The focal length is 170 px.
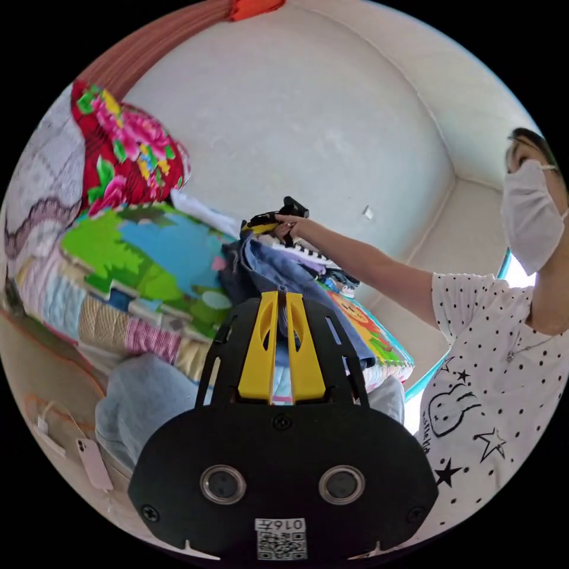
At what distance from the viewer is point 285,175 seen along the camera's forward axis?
37.43 inches

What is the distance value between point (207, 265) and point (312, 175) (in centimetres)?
103.9

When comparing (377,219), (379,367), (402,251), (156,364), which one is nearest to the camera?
(156,364)

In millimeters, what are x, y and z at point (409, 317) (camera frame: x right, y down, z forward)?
(1391, 310, 1549)

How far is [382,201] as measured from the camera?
1.222 metres

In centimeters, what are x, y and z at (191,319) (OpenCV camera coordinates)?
(-13.1, 4.1, 20.8)

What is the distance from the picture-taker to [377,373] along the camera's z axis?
0.471 meters

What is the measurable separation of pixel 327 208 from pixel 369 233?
515 millimetres

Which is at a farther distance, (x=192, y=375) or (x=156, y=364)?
(x=192, y=375)

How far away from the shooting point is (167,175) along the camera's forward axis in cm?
45.6

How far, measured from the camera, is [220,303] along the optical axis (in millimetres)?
273

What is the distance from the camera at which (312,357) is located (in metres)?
0.074

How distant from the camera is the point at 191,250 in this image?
355 millimetres

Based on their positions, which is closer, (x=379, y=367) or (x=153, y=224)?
(x=153, y=224)

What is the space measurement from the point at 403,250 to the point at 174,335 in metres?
2.151

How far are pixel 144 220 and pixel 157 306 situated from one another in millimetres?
292

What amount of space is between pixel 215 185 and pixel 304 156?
616 millimetres

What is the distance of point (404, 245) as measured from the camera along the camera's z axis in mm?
1580

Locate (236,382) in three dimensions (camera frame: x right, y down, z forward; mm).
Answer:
(-21, 39, 63)

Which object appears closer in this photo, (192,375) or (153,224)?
(192,375)

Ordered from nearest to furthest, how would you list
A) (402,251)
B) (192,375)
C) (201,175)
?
(192,375)
(201,175)
(402,251)

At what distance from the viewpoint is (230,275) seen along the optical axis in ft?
1.076

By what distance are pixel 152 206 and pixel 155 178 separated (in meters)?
0.097
